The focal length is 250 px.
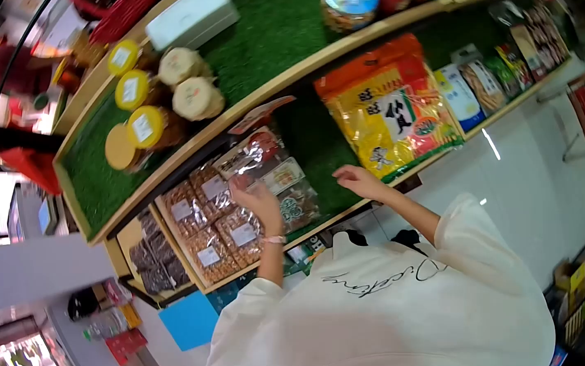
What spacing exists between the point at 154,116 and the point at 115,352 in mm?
2453

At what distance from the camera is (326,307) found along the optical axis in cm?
26.1

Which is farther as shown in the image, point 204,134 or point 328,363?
point 204,134

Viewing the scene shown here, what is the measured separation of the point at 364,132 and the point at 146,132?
634 mm

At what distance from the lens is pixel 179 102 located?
37.6 cm

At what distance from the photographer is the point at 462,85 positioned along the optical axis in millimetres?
761

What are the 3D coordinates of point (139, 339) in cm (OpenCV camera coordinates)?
(-144.0, 140.3, 167.4)

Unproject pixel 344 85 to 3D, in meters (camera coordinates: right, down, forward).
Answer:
(0.162, -0.312, 0.745)

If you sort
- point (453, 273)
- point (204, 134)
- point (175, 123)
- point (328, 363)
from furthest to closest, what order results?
1. point (204, 134)
2. point (175, 123)
3. point (453, 273)
4. point (328, 363)

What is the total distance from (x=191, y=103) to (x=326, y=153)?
54.1 cm

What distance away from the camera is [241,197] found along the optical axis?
0.541 m

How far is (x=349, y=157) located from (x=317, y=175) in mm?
125

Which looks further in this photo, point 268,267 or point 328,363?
point 268,267

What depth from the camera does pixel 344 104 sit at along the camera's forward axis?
77.0 cm

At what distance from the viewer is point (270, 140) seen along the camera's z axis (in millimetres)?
778

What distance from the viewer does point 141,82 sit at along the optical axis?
0.358 metres

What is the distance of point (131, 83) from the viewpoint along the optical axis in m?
0.363

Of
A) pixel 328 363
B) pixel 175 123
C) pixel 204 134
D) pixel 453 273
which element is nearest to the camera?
pixel 328 363

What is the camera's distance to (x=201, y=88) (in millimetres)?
373

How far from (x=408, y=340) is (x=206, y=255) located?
0.837m

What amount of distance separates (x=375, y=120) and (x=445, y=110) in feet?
0.857

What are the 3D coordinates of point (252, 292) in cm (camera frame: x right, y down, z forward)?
(-7.8, 20.9, 45.0)
